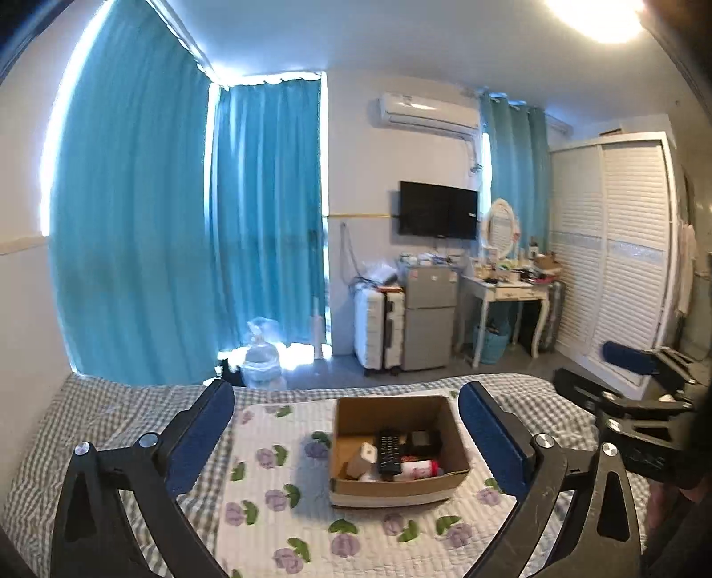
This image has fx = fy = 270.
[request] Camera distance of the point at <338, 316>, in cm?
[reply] 229.0 cm
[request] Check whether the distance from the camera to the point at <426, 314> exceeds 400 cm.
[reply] no
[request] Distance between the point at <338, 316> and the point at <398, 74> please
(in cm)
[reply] 226.7 cm
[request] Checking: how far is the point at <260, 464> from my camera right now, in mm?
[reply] 429 mm
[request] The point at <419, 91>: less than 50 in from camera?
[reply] no
